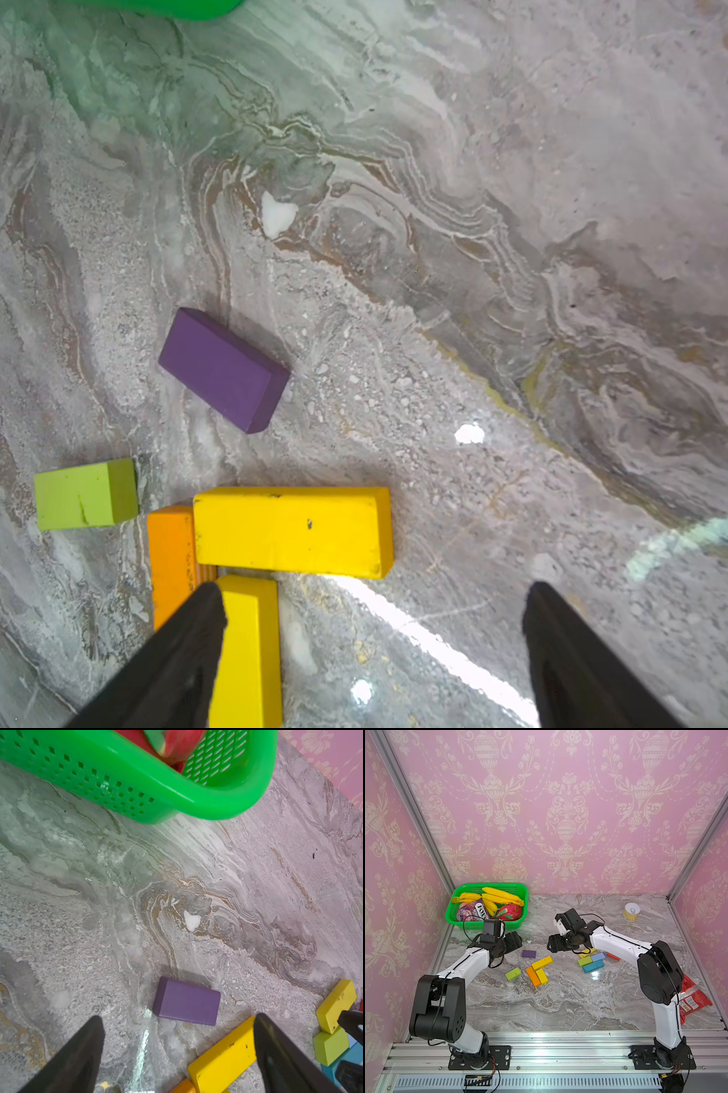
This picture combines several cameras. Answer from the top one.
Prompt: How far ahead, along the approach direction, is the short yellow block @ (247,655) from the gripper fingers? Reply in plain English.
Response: Depth-wise, along the approach, the short yellow block @ (247,655) lies in front of the fingers by 4.9 centimetres.

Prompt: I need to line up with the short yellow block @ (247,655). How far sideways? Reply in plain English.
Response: The sideways correction needed to align the end effector with the short yellow block @ (247,655) is 5.3 centimetres left.

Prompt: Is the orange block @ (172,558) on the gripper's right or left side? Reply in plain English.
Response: Measured against the claw, the orange block @ (172,558) lies left.

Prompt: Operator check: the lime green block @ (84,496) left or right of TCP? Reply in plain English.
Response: Relative to my fingers, the lime green block @ (84,496) is on my left.

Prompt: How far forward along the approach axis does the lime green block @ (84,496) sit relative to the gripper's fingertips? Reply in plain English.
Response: Depth-wise, along the approach, the lime green block @ (84,496) lies in front of the fingers by 10.6 centimetres.

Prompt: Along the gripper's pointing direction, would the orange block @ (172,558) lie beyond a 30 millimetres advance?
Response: yes

